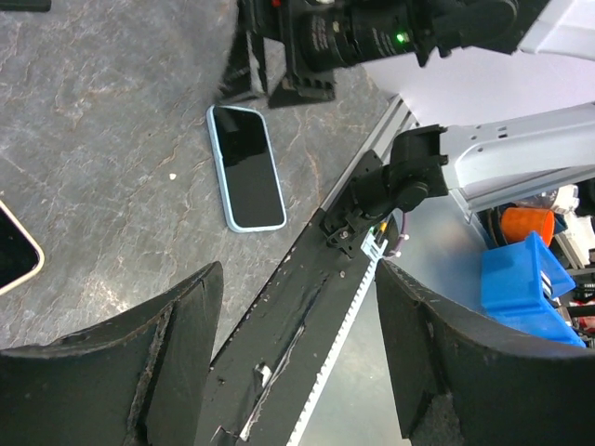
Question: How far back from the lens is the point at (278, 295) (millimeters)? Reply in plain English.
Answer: Measured from the camera, the point at (278, 295) is 409 millimeters away.

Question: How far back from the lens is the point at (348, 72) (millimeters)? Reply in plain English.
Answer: Measured from the camera, the point at (348, 72) is 637 millimeters away.

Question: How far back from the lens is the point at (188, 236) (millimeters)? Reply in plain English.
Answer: Measured from the camera, the point at (188, 236) is 359 millimeters away.

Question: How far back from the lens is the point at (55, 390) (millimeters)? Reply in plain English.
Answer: Measured from the camera, the point at (55, 390) is 51 millimeters away.

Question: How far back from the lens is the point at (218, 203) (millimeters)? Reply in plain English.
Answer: Measured from the camera, the point at (218, 203) is 392 millimeters away.

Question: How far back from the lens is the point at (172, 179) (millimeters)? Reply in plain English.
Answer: Measured from the camera, the point at (172, 179) is 364 millimeters away.

